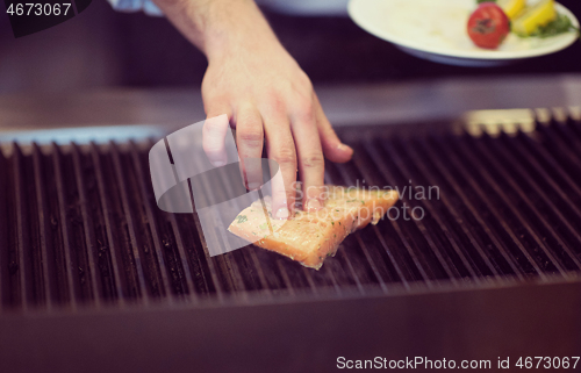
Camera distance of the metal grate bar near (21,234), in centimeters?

The metal grate bar near (21,234) sits 65.9 centimeters from the camera.

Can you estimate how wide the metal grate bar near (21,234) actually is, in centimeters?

The estimated width of the metal grate bar near (21,234) is 1.1 centimeters.

